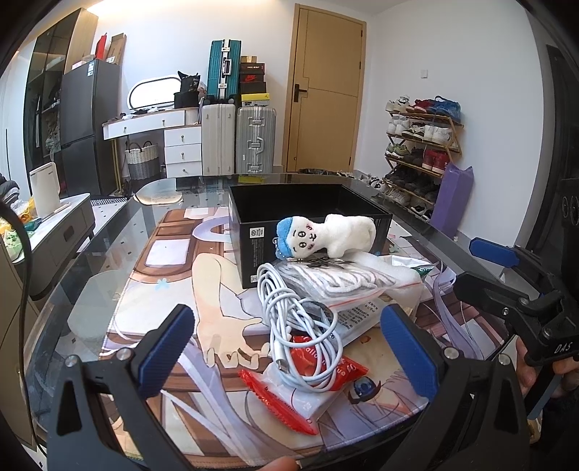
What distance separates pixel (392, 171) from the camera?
Pixel (392, 171) sits about 1.805 m away.
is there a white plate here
no
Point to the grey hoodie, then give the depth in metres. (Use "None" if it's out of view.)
None
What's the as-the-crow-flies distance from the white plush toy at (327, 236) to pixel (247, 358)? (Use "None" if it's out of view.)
roughly 0.120 m
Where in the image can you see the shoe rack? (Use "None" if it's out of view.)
(419, 152)
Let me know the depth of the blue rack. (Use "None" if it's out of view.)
None
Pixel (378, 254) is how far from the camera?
That's 0.266 m.
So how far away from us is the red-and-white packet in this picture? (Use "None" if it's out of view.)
Depth: 0.112 m.
